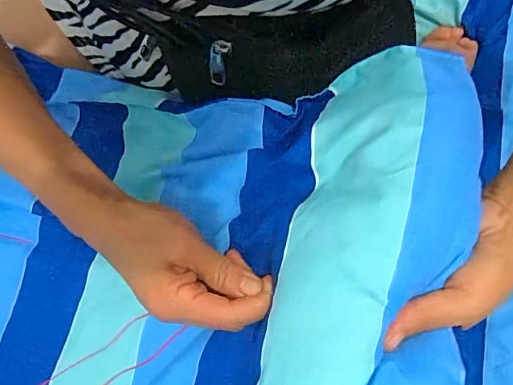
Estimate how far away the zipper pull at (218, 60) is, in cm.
31.8
